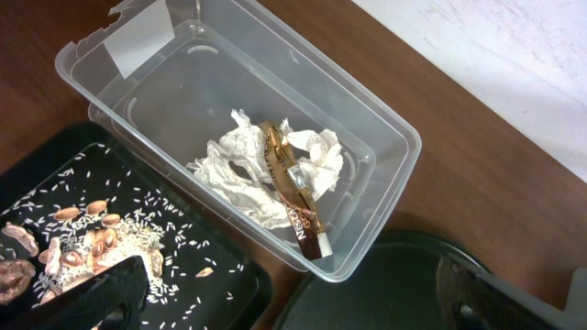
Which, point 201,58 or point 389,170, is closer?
point 389,170

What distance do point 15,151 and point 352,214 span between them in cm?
38.1

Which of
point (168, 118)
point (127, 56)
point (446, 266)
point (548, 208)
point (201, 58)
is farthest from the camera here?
point (548, 208)

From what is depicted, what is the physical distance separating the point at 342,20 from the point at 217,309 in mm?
449

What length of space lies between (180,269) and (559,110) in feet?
1.876

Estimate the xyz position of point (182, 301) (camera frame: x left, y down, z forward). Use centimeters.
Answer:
(11.8, 14.3, 31.2)

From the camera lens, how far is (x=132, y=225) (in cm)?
31.7

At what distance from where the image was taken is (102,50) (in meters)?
0.282

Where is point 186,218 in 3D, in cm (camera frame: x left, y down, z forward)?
(12.1, 5.9, 33.5)

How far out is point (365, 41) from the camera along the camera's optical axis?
1.565 feet

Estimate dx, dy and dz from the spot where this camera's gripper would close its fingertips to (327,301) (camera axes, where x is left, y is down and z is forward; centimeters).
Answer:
(-4.0, 12.5, 25.4)

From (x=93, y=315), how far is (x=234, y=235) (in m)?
0.280

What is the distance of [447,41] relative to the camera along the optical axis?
18.11 inches

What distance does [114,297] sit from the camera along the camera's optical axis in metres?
0.077

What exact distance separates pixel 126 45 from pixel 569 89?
0.570m

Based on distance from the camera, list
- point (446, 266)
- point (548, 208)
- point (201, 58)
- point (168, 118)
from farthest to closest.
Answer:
point (548, 208), point (201, 58), point (168, 118), point (446, 266)

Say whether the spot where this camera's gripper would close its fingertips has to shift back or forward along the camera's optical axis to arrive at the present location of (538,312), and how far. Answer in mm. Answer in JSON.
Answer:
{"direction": "back", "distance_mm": 36}

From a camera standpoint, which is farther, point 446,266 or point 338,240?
point 338,240

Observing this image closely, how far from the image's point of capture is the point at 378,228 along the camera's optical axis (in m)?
0.275

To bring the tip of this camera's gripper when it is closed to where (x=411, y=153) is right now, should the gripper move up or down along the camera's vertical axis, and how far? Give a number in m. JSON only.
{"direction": "up", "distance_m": 0.047}

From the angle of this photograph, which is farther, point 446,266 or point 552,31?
point 552,31

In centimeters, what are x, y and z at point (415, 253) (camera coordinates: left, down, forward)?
(-16.1, 11.6, 39.2)

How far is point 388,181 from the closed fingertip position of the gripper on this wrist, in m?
0.245

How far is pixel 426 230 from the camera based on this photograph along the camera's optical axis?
411mm

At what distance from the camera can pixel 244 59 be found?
40.1cm

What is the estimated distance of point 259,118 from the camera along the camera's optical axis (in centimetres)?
38.7

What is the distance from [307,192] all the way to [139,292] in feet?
0.838
